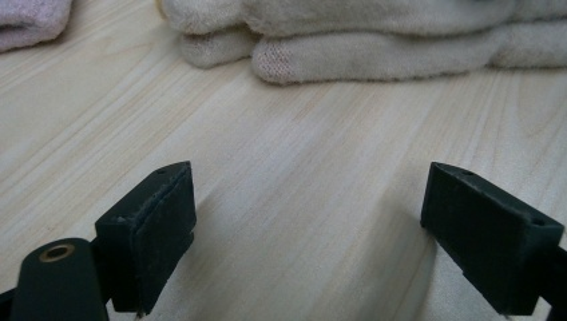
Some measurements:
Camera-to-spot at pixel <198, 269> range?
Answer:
about 3.7 in
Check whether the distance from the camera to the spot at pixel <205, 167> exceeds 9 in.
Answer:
no
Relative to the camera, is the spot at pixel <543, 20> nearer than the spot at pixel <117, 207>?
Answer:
no
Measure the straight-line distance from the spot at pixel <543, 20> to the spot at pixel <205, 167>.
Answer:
about 6.1 in
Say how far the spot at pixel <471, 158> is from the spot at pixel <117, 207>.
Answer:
about 4.9 in
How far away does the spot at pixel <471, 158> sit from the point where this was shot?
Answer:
about 4.5 in
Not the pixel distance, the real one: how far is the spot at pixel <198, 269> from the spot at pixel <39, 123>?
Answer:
about 3.7 in
